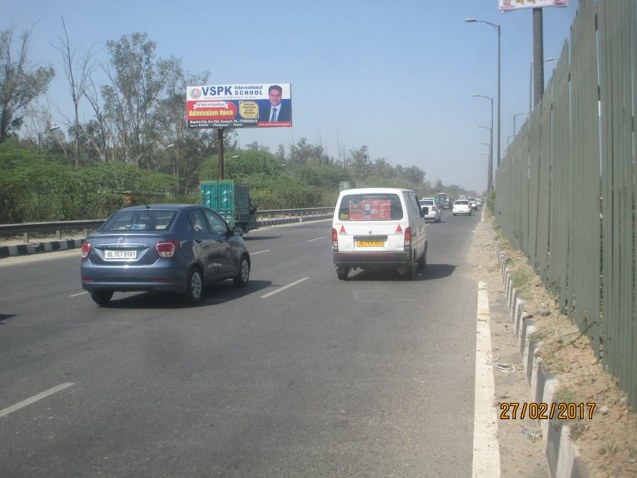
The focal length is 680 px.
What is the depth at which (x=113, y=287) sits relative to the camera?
1030 cm

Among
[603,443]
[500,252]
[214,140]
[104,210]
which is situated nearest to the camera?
[603,443]

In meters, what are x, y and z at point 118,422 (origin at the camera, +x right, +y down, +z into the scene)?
(-1.52, 1.40, 5.16)

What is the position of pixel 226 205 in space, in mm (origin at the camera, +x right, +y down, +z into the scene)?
(-3820, -1373, 28141)

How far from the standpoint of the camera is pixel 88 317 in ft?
32.4

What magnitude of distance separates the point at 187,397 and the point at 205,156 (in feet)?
239

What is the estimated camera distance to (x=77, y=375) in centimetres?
655

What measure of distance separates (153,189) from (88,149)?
153ft

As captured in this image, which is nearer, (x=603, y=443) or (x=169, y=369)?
(x=603, y=443)

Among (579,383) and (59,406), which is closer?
(579,383)

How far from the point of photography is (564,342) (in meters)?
5.86

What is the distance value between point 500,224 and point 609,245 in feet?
70.6

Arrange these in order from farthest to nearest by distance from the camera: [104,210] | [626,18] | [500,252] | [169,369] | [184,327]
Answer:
[104,210]
[500,252]
[184,327]
[169,369]
[626,18]

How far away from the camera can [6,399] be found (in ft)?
18.9

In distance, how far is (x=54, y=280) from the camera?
14.5 metres

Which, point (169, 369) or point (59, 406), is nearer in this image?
point (59, 406)

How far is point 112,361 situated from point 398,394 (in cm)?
313

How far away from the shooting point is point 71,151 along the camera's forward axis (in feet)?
244

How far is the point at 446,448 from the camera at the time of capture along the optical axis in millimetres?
4621

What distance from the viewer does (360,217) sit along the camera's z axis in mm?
13555

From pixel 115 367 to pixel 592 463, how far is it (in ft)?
16.0

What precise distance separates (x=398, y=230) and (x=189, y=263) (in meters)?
4.51

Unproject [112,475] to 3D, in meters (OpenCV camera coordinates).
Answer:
(-1.27, 1.46, 4.18)
